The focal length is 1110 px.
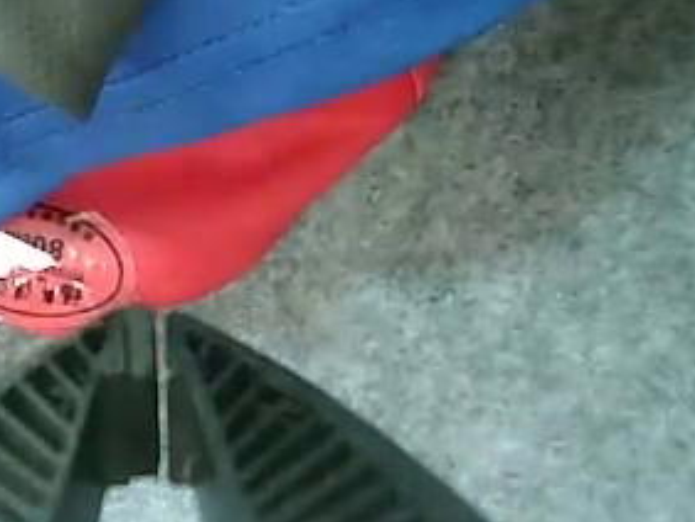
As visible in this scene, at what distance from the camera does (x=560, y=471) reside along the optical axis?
0.218 m

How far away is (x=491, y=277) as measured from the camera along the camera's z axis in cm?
21.4

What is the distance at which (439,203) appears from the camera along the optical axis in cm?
21.2

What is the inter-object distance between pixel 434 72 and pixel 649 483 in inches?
3.33

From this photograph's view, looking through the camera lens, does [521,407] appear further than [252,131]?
Yes

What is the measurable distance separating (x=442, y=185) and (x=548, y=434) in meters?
0.050

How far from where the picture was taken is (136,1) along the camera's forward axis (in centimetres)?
13.6

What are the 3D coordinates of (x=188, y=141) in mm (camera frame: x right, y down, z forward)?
(-24, -18, 166)

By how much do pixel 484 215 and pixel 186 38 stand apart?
0.080m

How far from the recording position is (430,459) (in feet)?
0.730

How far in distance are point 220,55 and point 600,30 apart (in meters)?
0.080

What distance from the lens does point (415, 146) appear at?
21.1 centimetres

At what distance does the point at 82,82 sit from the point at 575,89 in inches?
3.96

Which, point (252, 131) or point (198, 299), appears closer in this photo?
point (252, 131)

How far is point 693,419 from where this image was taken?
0.213 m

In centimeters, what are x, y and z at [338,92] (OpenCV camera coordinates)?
(-0.1, -2.4, 16.0)

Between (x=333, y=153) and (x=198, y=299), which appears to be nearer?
(x=333, y=153)

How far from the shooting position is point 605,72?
203mm

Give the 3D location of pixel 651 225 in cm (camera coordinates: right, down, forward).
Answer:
(5.4, -0.7, 20.7)

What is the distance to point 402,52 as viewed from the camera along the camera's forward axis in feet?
0.510

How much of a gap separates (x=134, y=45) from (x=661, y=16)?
98 millimetres
